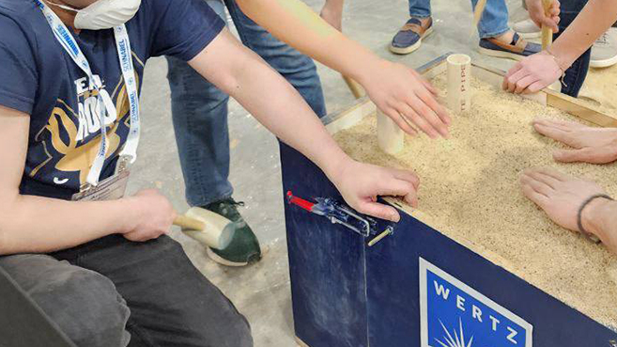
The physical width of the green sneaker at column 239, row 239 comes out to 0.09 m.
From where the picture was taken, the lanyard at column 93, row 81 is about 1.29 m away.
